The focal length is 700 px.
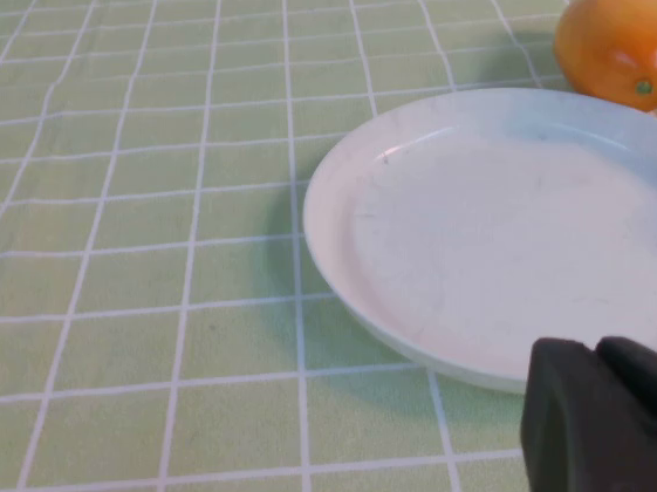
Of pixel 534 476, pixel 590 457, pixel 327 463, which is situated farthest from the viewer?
pixel 327 463

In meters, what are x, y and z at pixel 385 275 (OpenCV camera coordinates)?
(0.024, 0.013, 0.300)

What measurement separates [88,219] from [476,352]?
19.6 centimetres

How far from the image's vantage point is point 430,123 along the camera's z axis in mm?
367

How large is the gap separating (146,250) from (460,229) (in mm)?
144

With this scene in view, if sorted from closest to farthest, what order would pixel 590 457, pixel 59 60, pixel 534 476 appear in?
pixel 590 457, pixel 534 476, pixel 59 60

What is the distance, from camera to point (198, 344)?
280 mm

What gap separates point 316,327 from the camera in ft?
0.930

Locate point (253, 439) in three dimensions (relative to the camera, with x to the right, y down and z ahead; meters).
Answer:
(-0.026, 0.068, 0.247)

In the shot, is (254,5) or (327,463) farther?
(254,5)

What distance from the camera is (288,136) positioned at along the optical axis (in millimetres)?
387

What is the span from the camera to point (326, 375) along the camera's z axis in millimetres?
265

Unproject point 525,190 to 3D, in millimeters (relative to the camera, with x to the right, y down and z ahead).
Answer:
(93, -26, 338)

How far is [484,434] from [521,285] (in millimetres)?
73

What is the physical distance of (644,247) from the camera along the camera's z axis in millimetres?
305

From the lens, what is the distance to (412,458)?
0.238m

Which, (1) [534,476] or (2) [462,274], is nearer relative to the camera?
(1) [534,476]

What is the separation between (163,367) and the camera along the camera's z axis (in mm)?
273

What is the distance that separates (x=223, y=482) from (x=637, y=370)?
0.170 meters

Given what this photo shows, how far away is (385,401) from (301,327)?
0.048m

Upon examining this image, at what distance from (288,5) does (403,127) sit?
0.204m

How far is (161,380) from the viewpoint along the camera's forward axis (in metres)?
0.269

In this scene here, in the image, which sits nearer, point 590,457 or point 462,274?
point 590,457
